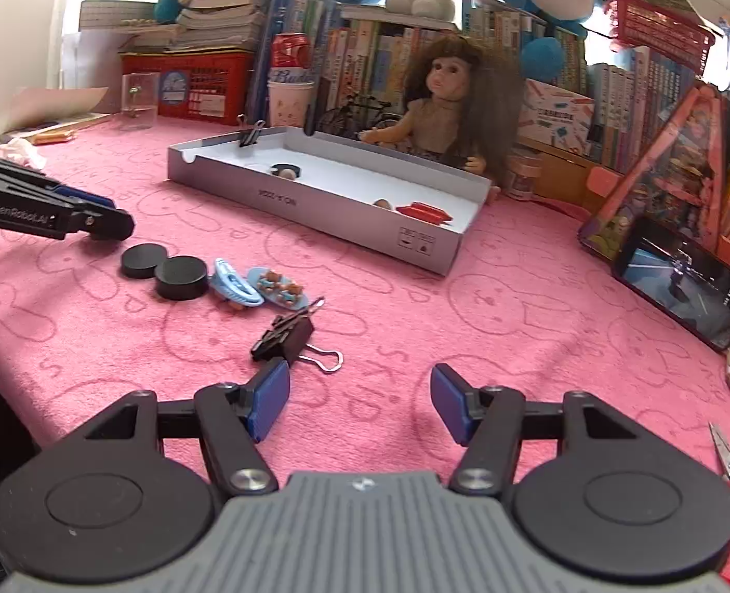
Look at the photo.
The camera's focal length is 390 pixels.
Input: Tell me the distance from the viewpoint to the binder clip at (x=287, y=339). Measure in inches.
Output: 7.1 in.
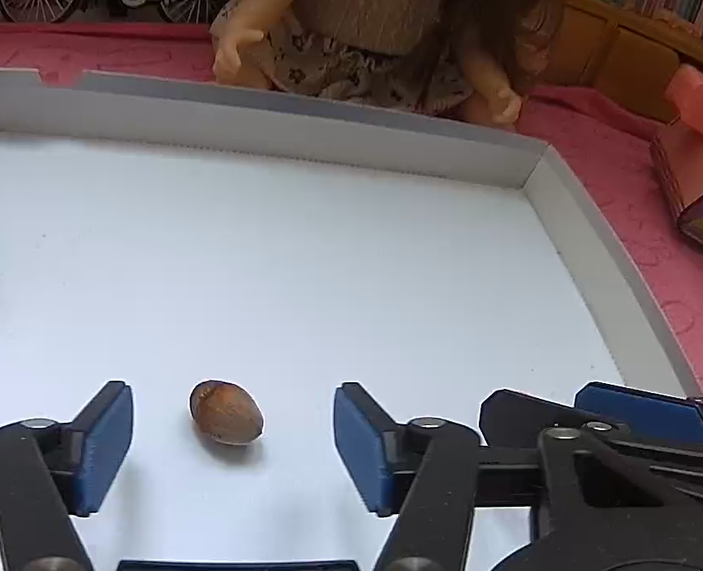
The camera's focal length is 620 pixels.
Input: Tell me the distance from the viewpoint to point (x=495, y=297). Measure in inches.
Output: 11.1 in.
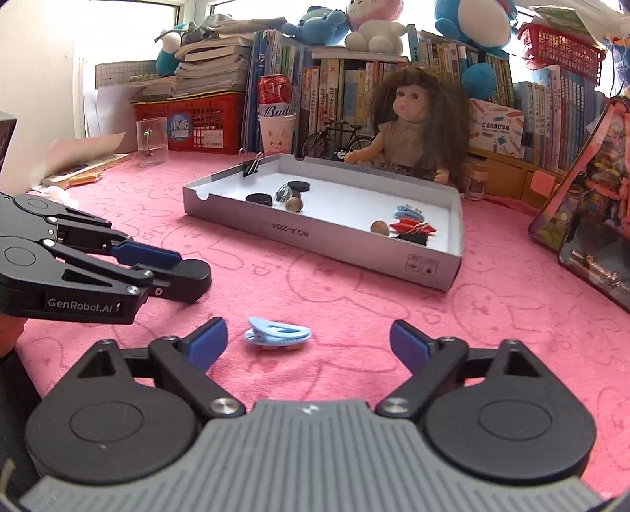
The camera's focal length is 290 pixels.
Input: Tell me the distance from the viewpoint to the light blue clip at (x=277, y=333). Measure in inches.
Output: 6.6 in.
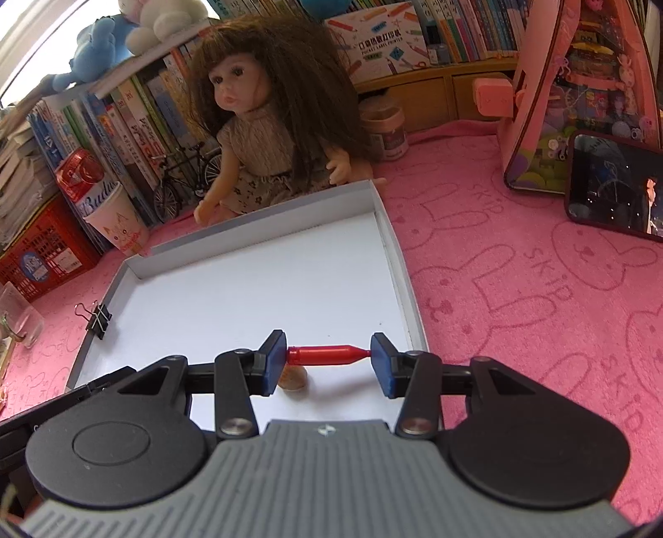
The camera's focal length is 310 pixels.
Input: Tell me the distance from the viewpoint to the small brown ball at (x=291, y=379). Measure in inches.
Output: 6.9 in.
